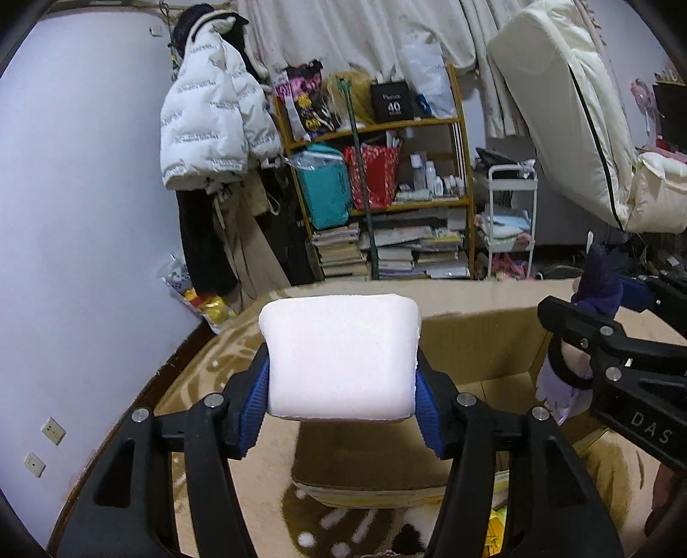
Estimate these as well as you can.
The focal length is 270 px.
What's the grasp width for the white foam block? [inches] Just about 2.3 inches.
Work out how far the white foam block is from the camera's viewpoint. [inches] Its depth is about 3.9 inches.
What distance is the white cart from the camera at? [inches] Roughly 28.6 inches from the viewpoint.
